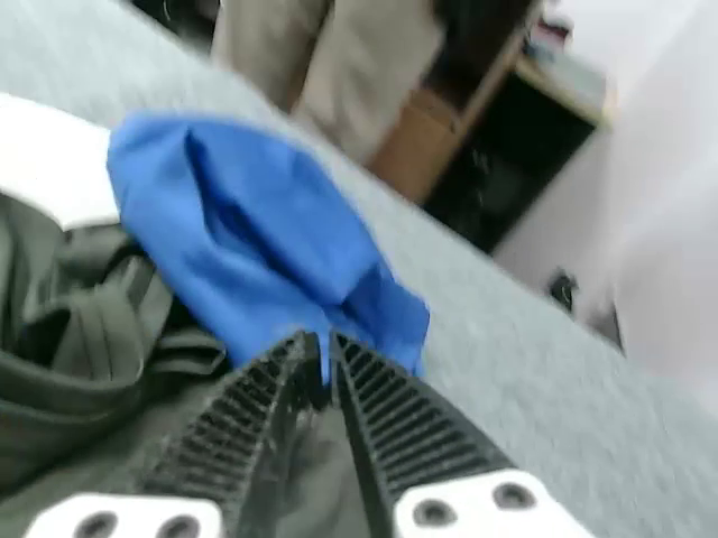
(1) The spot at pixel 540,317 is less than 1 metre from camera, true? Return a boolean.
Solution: true
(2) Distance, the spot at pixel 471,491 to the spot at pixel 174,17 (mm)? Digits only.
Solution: 1942
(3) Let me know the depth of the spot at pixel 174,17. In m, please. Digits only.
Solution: 1.712
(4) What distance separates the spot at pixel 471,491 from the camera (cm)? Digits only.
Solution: 7.7
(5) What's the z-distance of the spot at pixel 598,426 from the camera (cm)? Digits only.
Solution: 36.8
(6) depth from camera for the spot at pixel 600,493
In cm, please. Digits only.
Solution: 32.5
